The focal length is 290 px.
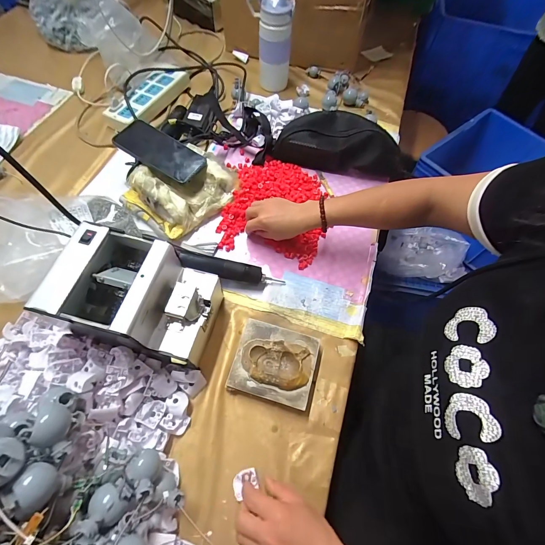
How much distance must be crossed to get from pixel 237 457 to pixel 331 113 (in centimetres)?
68.8

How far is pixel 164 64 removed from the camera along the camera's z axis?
0.853 metres

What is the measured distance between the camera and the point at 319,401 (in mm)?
435

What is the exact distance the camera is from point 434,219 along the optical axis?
1.454 feet

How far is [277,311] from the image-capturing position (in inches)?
19.37

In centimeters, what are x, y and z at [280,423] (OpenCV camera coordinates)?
(1.2, 21.4, 41.7)

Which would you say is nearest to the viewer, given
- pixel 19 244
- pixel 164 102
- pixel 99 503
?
pixel 99 503

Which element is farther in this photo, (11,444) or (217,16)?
(217,16)

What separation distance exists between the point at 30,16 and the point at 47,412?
1.354 meters

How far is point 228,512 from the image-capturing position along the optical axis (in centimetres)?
36.8

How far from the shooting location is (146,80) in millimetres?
775

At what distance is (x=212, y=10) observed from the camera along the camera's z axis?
3.464ft

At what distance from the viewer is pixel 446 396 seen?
23.8 cm

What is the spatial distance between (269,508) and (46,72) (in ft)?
4.361

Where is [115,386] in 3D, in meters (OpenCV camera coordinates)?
(-0.204, 0.149, 0.383)

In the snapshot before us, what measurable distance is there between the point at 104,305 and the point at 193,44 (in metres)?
1.109

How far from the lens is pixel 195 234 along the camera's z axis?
552 mm

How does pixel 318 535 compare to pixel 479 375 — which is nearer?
pixel 479 375

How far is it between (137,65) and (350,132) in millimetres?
649

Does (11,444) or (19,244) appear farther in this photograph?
(19,244)

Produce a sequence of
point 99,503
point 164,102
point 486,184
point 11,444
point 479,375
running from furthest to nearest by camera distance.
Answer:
point 164,102
point 486,184
point 99,503
point 11,444
point 479,375

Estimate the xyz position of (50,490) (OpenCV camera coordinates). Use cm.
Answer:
(-20.3, 20.0, 27.0)

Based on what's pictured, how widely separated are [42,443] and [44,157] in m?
0.677
